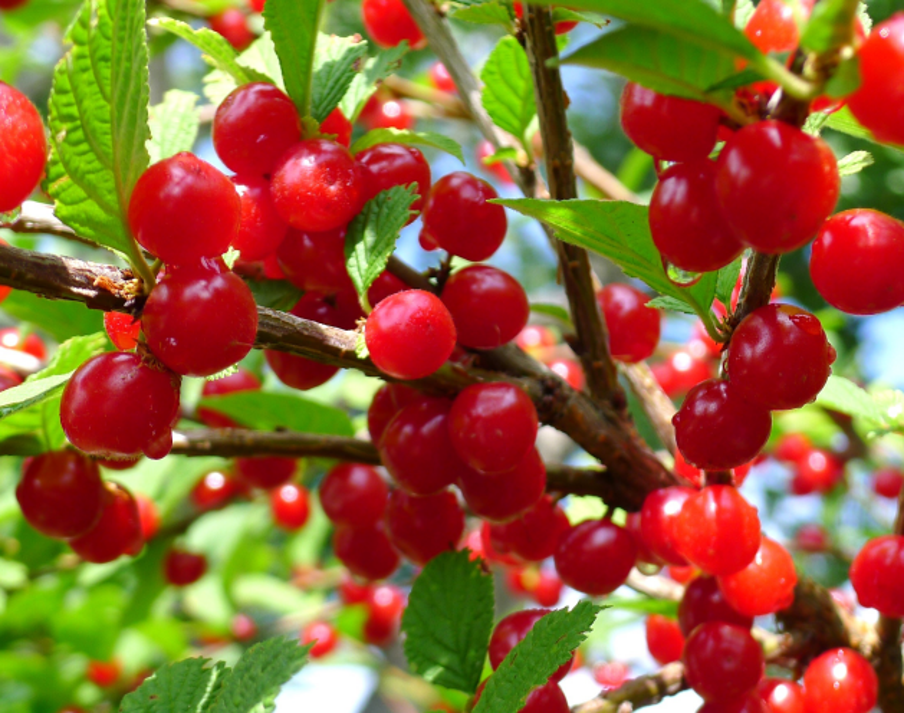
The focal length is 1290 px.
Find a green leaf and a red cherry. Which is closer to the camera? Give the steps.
Green leaf: at (615, 242), depth ≈ 14.6 cm
Red cherry: at (776, 186), depth ≈ 11.5 cm
Compare the depths: 11.5 < 14.6
Answer: red cherry
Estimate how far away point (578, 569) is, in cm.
18.9
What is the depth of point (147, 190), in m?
0.137
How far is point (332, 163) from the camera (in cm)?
15.7
